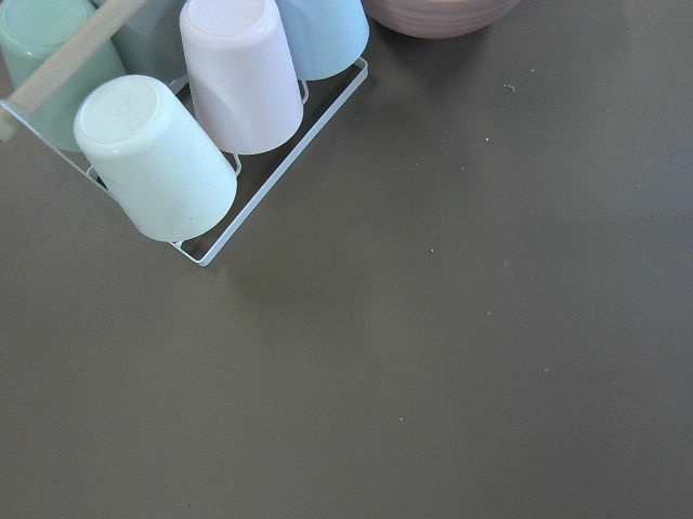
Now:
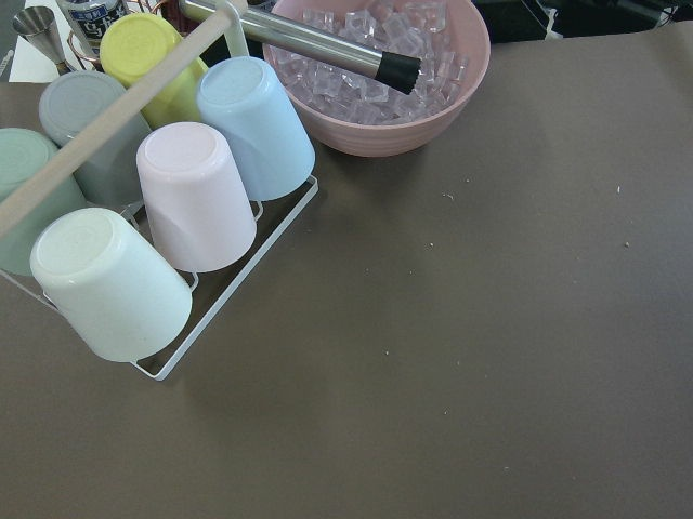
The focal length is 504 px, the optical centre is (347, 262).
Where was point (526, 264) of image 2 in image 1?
[589, 165]
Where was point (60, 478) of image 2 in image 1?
[110, 351]
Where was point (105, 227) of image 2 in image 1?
[149, 96]
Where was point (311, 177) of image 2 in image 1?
[360, 60]
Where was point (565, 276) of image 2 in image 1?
[630, 179]
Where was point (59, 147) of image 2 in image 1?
[96, 7]
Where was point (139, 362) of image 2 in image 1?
[183, 245]
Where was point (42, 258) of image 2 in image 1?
[86, 126]
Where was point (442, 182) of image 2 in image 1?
[504, 70]
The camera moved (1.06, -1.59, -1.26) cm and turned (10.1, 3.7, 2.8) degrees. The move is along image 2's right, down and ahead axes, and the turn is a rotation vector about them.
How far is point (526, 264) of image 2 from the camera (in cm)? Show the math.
Match in image 1: (589, 165)
Lens distortion: small
Without the rotation = (589, 165) rotated by (-10.1, -3.7, -2.8) degrees = (543, 246)
Disparity in y = 246 - 264 = -18 px
Pixels from centre = 246 - 262 = -16 px
Depth = (focal length * move down - pixels from centre * move ahead) / disparity = (504 * (-1.59) - (-16) * (-1.26)) / (-18) = (-801.36 - 20.16) / (-18) = -821.52 / (-18) = 45.6 cm
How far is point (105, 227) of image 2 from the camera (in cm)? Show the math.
Match in image 1: (149, 96)
Lens distortion: small
Without the rotation = (149, 96) rotated by (-10.1, -3.7, -2.8) degrees = (113, 197)
Disparity in y = 197 - 227 = -30 px
Pixels from centre = 197 - 262 = -65 px
Depth = (focal length * move down - pixels from centre * move ahead) / disparity = (504 * (-1.59) - (-65) * (-1.26)) / (-30) = (-801.36 - 81.9) / (-30) = -883.26 / (-30) = 29.4 cm
